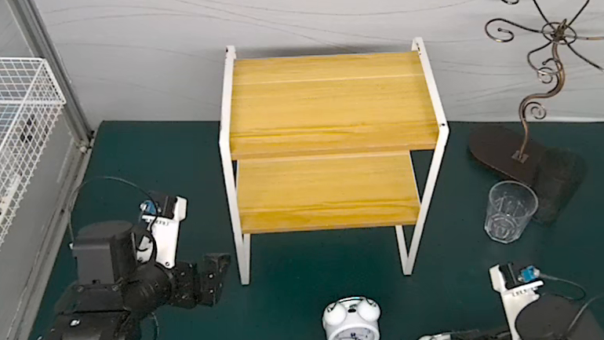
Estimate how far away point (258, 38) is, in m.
1.107
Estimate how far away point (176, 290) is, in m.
0.724
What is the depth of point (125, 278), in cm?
63.8
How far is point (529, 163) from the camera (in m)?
1.155
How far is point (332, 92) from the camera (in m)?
0.822
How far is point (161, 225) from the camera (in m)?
0.716
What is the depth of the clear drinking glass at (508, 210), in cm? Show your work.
Edge pixels: (497, 240), (520, 180)
True size ≈ 11.7 cm
Apparent size = √((520 - 497)² + (240 - 180)²) = 64 px
Focal length ≈ 570 px
Depth = focal length · true size / apparent size = 570 · 11.7 / 64 = 104.2 cm
